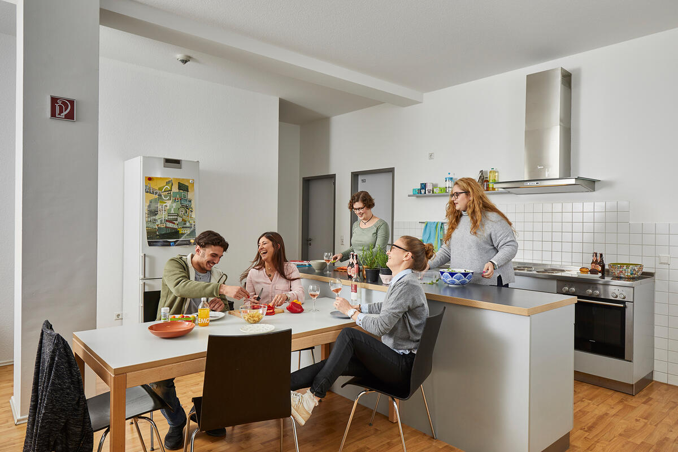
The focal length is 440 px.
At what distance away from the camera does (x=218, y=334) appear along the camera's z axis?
217cm

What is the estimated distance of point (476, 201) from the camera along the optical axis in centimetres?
281

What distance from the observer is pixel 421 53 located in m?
4.04

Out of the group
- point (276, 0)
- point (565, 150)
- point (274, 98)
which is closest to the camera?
point (276, 0)

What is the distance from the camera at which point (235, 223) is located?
5184 mm

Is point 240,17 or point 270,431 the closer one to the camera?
point 270,431

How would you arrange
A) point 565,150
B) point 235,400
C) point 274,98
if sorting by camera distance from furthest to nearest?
1. point 274,98
2. point 565,150
3. point 235,400

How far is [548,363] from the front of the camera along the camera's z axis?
2242 millimetres

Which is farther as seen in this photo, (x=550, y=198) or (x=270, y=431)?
(x=550, y=198)

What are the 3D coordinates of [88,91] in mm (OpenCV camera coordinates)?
(-1601, -857, 2793)

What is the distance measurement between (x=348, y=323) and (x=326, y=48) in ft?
8.68

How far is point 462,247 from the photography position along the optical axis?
295cm

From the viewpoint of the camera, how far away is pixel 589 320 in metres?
3.49

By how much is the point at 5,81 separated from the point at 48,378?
3.27 meters

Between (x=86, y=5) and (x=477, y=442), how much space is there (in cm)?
350

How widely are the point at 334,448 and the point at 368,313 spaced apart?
0.76 metres

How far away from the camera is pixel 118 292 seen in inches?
169

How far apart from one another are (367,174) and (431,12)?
9.81 feet

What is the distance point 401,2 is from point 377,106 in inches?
107

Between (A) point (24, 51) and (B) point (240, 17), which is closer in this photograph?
(A) point (24, 51)

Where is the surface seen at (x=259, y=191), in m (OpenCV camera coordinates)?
(-0.98, -0.43, 5.38)

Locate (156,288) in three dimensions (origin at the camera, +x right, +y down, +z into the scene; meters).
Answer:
(-1.65, 0.57, 3.96)

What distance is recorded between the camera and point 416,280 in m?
2.26
